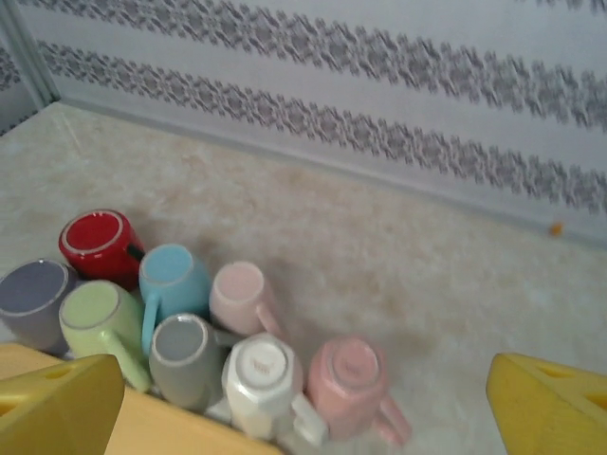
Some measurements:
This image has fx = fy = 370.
Which side of the pink mug seen at (243,302), left or right in the camera view, faces away from the grey mug seen at (34,288)?
Right
If this photo were mirrored by mistake, on which side of the pink mug seen at (243,302) would the grey mug seen at (34,288) appear, right or left?
Right
Rotate the picture 90 degrees clockwise: which edge, bottom or top, is the yellow tray seen at (153,427) now closer to?
Top
If only the right half of the picture were kept, would the part of the yellow tray seen at (153,427) be cropped out?
Yes
